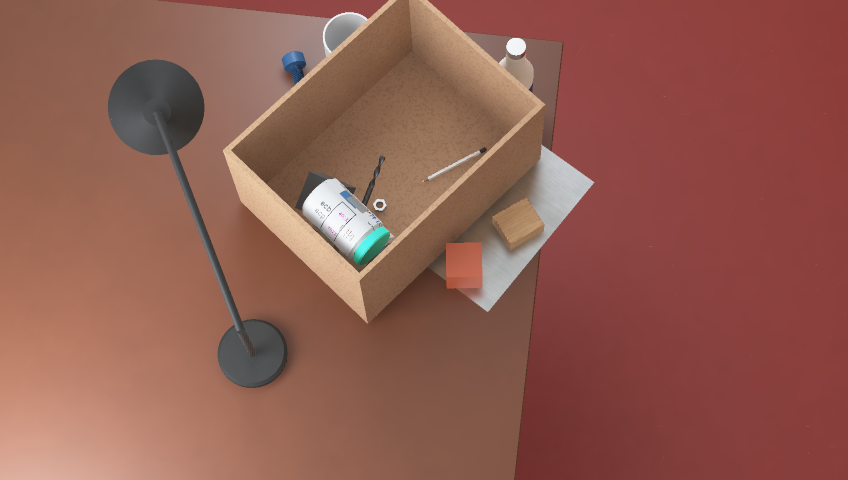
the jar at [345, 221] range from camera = 264 centimetres
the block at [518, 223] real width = 7 centimetres
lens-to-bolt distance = 295 centimetres
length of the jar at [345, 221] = 14 centimetres
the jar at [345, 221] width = 7 centimetres
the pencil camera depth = 290 centimetres
